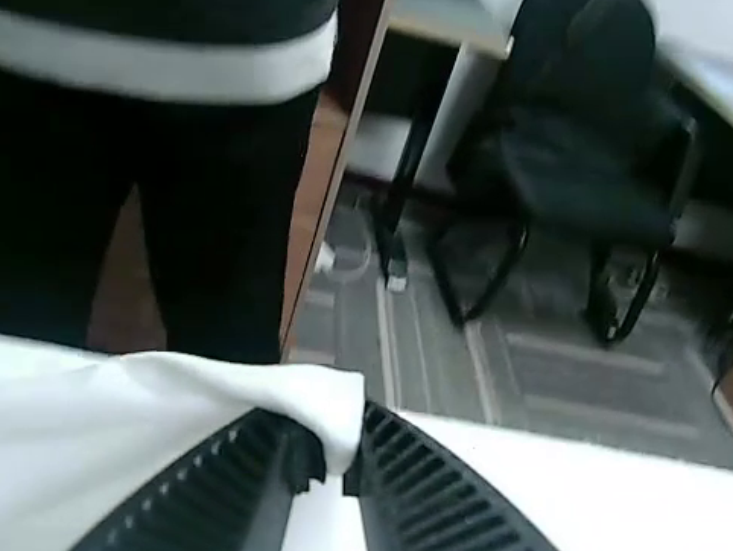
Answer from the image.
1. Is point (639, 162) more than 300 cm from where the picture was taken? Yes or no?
No
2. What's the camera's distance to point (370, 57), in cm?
130.7 cm
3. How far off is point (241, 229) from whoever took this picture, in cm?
72.4 cm
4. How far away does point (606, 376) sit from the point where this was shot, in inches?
70.9 in
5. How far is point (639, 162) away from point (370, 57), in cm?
85.2 cm
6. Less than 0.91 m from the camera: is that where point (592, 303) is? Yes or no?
No
